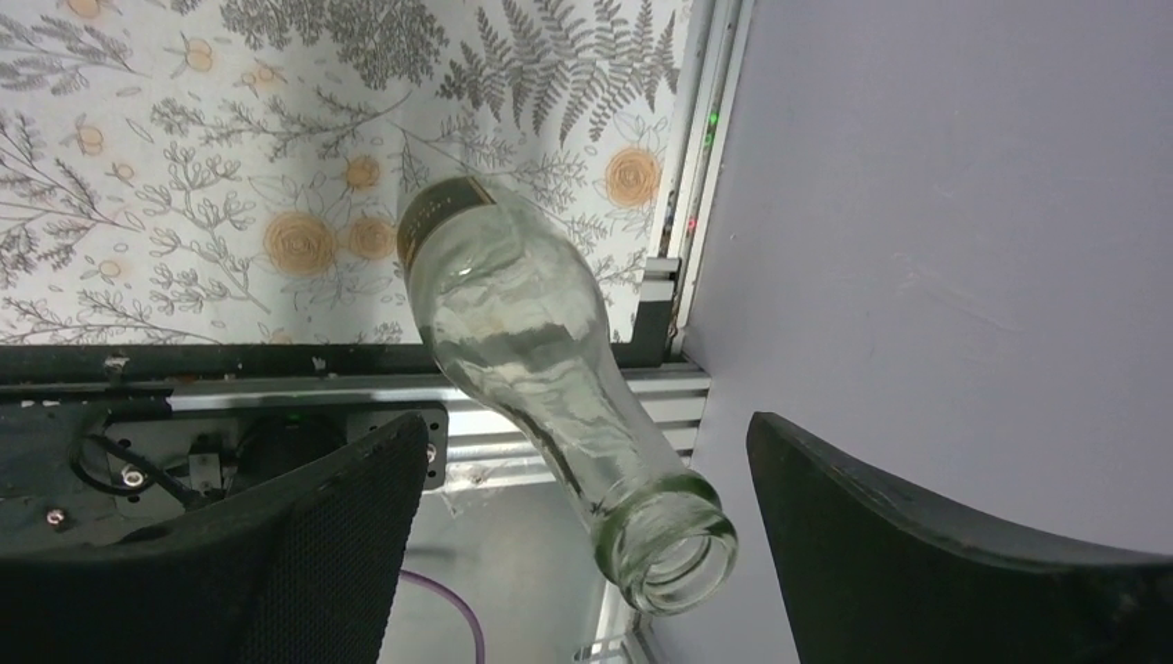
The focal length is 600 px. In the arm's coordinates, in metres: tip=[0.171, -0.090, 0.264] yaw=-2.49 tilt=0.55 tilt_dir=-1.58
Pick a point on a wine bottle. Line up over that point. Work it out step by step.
Wine bottle: pixel (502, 287)
Going straight down, the gripper lands at: (525, 318)
Offset right in the picture ≈ -0.003 m
Offset up in the picture ≈ 0.005 m
Picture right, in the arm's axes = (cos(yaw), sin(yaw)) = (cos(-2.49), sin(-2.49)) = (-0.795, -0.606)
Picture up, in the arm's axes = (-sin(yaw), cos(yaw)) = (0.606, -0.795)
Move = offset right × picture right + offset up × picture up = -0.003 × (-0.795, -0.606) + 0.005 × (0.606, -0.795) = (0.005, -0.002) m
Goal = tip + move = (0.171, -0.090) + (0.005, -0.002) = (0.176, -0.092) m
Length of the move = √(0.005² + (-0.002)²) = 0.005 m
Already lined up (within 0.02 m)? 0.005 < 0.02, so yes
